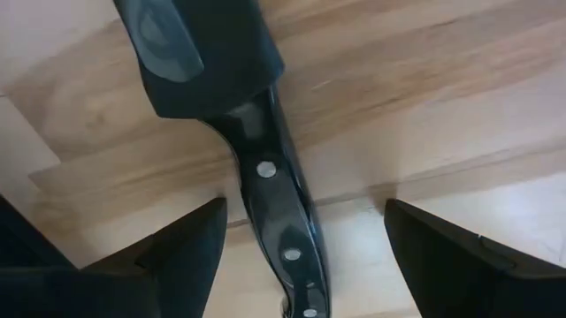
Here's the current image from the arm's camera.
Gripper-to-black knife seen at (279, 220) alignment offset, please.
Left 1.2 centimetres; down 0.1 centimetres.
